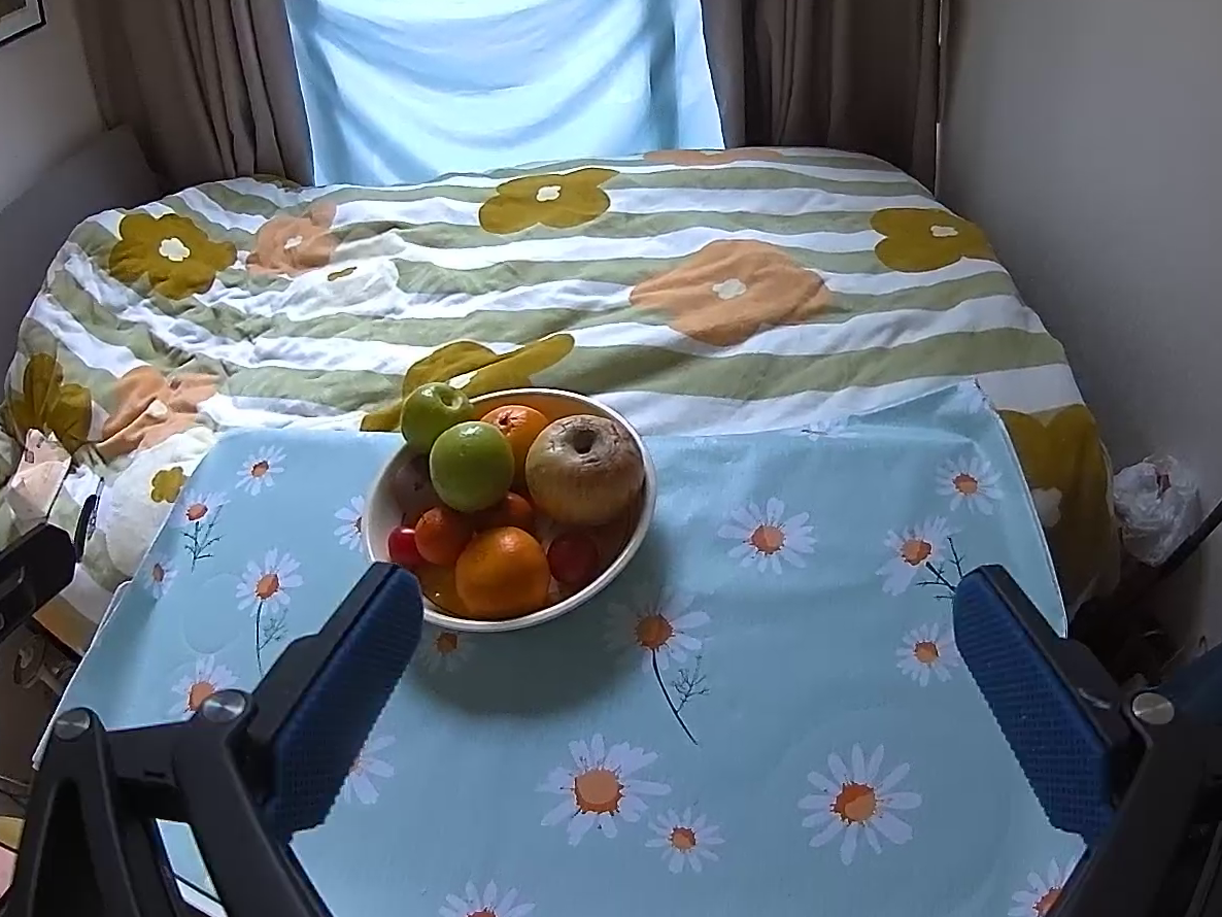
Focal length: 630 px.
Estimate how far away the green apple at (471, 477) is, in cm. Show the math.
True size ≈ 5.5 cm
Edges: (471, 420), (471, 511)
Size in the image = 511 − 420 = 91 px
Distance = focal length × true size ÷ size in the image = 630 × 5.5 ÷ 91 = 38.1 cm
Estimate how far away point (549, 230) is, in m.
1.078
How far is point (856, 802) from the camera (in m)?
0.266
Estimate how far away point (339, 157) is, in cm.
148.1
